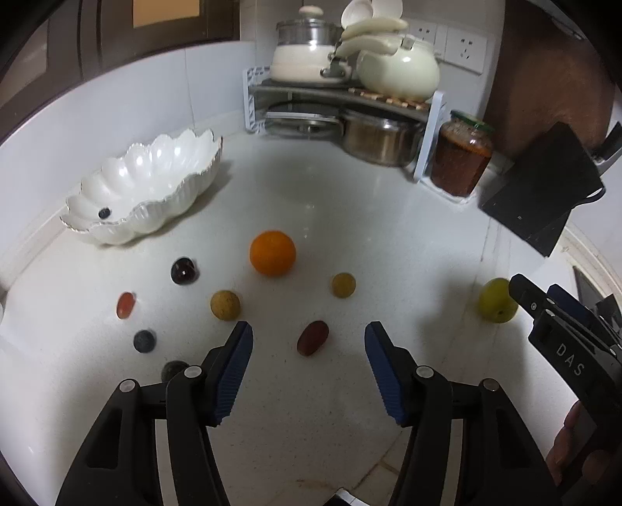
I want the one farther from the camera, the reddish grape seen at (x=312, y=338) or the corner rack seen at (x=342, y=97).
The corner rack
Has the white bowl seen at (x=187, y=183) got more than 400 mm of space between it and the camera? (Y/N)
N
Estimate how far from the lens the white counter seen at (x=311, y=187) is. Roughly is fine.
Roughly 343 mm
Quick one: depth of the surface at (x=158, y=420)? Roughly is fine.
Roughly 133 mm
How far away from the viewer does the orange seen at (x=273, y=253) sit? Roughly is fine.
Roughly 214 mm
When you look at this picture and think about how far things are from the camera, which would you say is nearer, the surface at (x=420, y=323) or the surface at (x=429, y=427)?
The surface at (x=429, y=427)
